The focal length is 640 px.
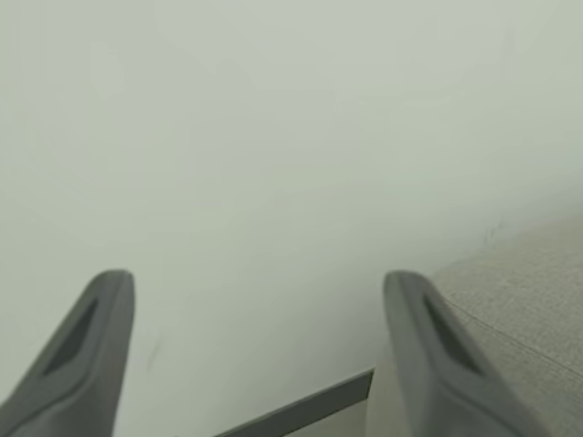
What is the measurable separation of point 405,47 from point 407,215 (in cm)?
23.5

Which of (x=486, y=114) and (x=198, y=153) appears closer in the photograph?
(x=198, y=153)

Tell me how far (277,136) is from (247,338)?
0.845 feet

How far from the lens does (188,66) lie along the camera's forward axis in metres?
0.622

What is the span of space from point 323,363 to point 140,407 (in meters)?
0.270

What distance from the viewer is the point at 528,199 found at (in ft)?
3.370

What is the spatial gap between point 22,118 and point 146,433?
0.405 meters

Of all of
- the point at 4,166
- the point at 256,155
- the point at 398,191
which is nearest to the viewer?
the point at 4,166

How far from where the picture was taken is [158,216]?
664 millimetres

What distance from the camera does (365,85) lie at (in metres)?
0.757

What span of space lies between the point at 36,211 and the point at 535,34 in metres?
0.700

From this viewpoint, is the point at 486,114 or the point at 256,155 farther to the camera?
the point at 486,114

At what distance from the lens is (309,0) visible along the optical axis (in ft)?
2.205

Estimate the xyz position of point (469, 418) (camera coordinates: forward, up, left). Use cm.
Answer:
(7.5, -2.3, -2.1)

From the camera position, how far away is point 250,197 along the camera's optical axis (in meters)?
0.720

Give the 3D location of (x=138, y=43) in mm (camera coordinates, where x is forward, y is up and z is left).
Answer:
(587, 165, 143)

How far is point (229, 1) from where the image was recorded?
0.621m

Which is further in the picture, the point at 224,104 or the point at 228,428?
the point at 228,428

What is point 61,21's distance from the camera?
0.542 meters

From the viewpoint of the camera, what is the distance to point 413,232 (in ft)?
2.950

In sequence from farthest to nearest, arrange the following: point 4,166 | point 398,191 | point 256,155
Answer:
1. point 398,191
2. point 256,155
3. point 4,166

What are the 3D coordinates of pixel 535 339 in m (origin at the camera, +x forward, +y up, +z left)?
(0.497, -0.094, -0.189)

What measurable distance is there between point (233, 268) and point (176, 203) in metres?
0.117
